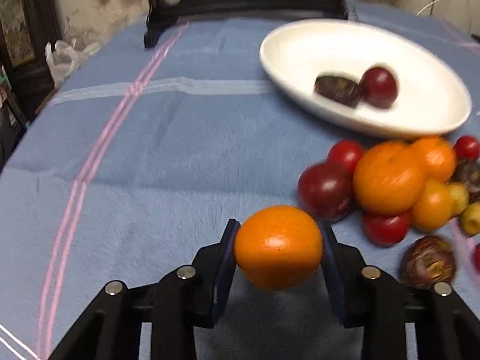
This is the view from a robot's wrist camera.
<question>Suppose the orange near column 277, row 244 slid a tiny bit left within the picture. Would its on-screen distance from the dark wrinkled fruit near column 428, row 262 grow?</question>
<answer>Yes</answer>
<question>Sweeping a sheet leftward across the whole view, which ends up covered last: the orange near column 277, row 244 or the dark wrinkled fruit near column 428, row 262?</question>
<answer>The orange</answer>
